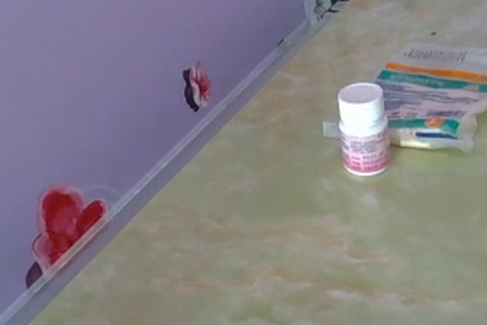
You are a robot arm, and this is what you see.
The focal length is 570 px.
Question: Before I go further, how long is the small white bottle in inches? Tell me briefly.
Answer: It comes to about 2.2 in.

Question: Compared to 0.5 in, is the small white bottle wider?
Answer: Yes.

Question: depth of the packet
[inches] Tell me briefly.
Answer: Close to 15.7 in.

Question: please estimate depth for the small white bottle
[inches] Tell me briefly.
Answer: 12.7 in from the camera.

